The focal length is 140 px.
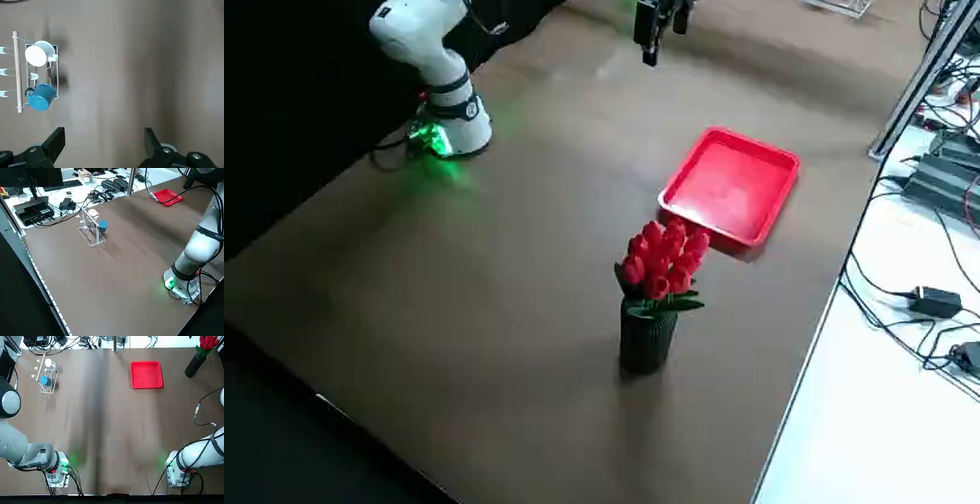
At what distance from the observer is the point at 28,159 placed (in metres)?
0.09

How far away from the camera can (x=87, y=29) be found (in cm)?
56.6

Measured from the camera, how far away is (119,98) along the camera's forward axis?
2.019 feet

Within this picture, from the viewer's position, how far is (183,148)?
662 millimetres

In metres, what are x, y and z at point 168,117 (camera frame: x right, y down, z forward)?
(0.264, 0.148, 0.636)

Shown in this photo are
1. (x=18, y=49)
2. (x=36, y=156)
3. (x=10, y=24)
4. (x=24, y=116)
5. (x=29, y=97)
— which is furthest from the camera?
(x=24, y=116)

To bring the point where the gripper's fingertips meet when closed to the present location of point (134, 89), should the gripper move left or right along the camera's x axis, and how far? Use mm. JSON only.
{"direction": "right", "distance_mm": 105}

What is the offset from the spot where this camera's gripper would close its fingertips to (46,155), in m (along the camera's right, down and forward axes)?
(-0.043, 0.003, -0.052)

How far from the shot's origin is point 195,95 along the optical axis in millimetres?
621

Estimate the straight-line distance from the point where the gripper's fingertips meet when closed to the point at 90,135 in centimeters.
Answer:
52.5

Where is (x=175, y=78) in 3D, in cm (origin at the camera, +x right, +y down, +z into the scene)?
(28.2, -3.1, 60.7)

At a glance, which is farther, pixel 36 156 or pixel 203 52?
pixel 203 52

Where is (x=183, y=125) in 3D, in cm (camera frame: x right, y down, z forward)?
(33.7, 19.1, 64.4)

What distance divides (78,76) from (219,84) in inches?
25.23

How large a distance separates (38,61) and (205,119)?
0.75 meters

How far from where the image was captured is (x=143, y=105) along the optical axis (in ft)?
2.04

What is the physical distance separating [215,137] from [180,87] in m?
0.31

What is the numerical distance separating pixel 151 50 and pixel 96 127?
424 mm

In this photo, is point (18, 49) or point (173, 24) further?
point (173, 24)

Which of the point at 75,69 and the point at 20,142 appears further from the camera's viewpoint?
the point at 20,142

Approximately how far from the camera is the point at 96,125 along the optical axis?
63.3 centimetres

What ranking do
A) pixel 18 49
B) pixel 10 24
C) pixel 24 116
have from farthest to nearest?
pixel 24 116 → pixel 10 24 → pixel 18 49

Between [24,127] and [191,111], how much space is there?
30.82 inches

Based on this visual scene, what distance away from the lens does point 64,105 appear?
2.020ft

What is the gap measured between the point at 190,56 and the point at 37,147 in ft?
2.15

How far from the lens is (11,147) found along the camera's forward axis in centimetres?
63.6

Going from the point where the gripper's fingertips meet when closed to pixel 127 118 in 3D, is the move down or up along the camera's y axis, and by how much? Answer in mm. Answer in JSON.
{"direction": "down", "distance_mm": 99}
